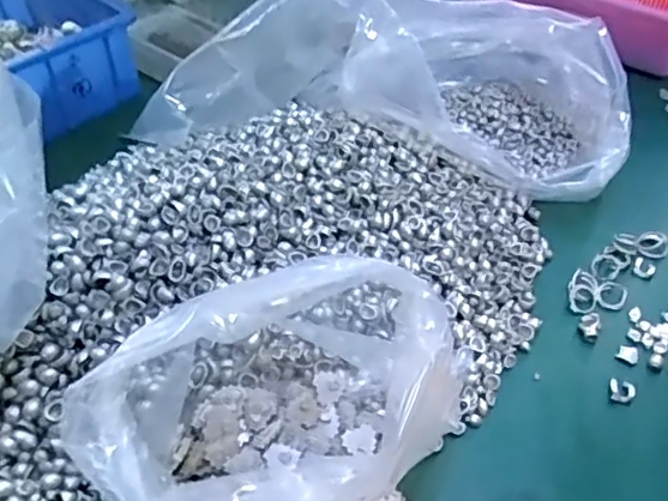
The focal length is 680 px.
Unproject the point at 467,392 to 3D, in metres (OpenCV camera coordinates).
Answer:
(0.084, 0.089, 0.421)

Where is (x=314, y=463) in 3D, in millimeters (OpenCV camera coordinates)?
(-10, 118, 380)

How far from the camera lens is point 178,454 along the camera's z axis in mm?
376

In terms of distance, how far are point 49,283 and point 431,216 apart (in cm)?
25.3

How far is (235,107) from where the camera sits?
578mm

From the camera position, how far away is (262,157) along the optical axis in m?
0.505

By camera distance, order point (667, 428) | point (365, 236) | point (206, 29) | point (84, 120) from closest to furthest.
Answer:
point (667, 428)
point (365, 236)
point (84, 120)
point (206, 29)

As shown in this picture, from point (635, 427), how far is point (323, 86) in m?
0.391

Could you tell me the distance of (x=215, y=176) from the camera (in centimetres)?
48.6

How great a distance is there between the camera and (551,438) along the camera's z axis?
40.9 centimetres

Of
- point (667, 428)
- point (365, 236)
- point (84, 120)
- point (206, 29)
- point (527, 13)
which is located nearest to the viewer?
point (667, 428)

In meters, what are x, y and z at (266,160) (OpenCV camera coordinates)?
(-0.047, -0.065, 0.503)

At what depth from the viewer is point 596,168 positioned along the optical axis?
1.675 feet

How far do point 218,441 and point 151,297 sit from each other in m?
0.104

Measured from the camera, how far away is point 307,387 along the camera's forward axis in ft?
1.339

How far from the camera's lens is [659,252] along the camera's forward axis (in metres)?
0.496

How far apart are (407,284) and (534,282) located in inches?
7.97

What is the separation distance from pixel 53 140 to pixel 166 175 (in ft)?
0.634

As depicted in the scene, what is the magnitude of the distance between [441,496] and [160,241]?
0.235 meters

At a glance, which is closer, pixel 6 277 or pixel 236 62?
pixel 6 277

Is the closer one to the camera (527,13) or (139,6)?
(527,13)

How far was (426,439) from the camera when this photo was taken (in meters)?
0.330

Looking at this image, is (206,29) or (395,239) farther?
(206,29)
